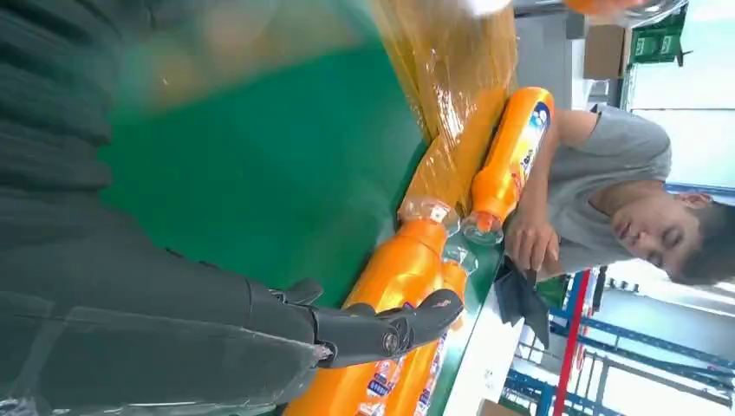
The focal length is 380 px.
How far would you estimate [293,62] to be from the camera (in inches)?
10.53

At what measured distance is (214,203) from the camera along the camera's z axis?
23.6 cm

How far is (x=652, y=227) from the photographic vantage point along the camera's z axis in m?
0.725

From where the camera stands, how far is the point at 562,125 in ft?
2.639

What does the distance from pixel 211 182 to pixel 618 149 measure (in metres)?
0.836

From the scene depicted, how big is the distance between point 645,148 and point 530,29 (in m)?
0.553

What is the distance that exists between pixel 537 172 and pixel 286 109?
662 mm

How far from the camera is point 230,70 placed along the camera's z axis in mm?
229

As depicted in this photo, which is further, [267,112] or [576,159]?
[576,159]

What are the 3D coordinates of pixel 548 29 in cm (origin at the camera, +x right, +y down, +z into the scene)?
(53.2, -53.5, 109.5)

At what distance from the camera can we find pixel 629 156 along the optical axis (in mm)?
778

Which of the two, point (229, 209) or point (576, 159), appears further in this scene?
point (576, 159)

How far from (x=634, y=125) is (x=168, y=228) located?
2.884 ft

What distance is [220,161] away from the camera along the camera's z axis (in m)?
0.234

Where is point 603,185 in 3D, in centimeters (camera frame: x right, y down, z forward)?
(52.5, -5.5, 82.9)

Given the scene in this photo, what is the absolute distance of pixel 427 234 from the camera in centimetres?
37.1

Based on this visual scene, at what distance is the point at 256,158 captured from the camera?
0.840 feet

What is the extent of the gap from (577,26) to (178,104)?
113.0 cm

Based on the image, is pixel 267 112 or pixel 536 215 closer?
pixel 267 112

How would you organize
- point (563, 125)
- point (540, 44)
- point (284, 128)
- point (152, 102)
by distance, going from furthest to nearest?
point (540, 44)
point (563, 125)
point (284, 128)
point (152, 102)

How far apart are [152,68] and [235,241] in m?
0.116

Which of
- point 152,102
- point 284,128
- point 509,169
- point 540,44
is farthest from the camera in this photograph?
point 540,44

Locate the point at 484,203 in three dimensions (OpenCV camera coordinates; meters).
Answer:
(0.172, -0.011, 0.552)
